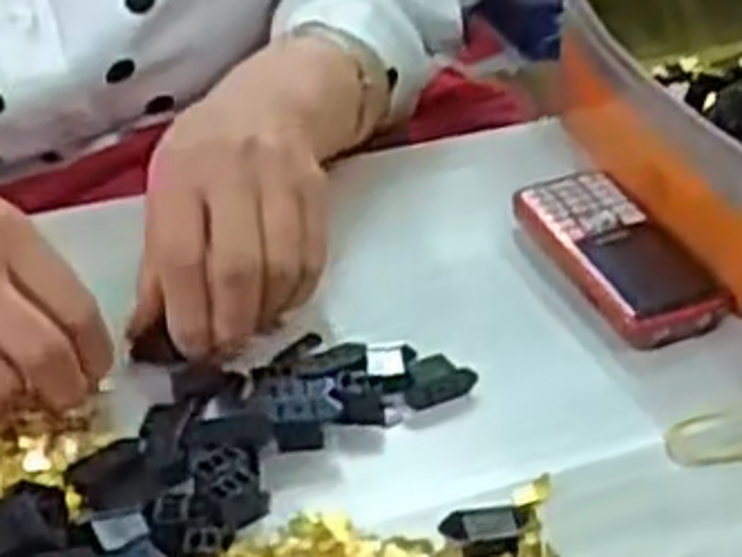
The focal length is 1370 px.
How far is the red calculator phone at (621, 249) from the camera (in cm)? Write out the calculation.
Edge pixels: (551, 178), (696, 336)
Real size across the view ~ 10.1 cm
Size in pixels = sqrt((696 - 551)**2 + (336 - 178)**2) = 214 px
Distance = focal length * real size / size in pixels = 1370 * 10.1 / 214 = 64.7 cm
